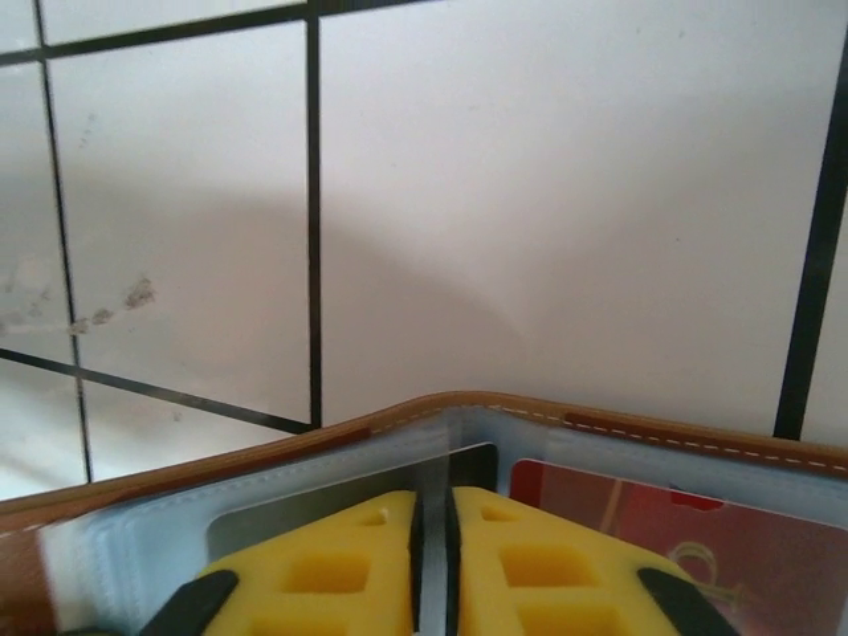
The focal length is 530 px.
gripper tip distance to the red VIP card (centimeters) ... 5.7
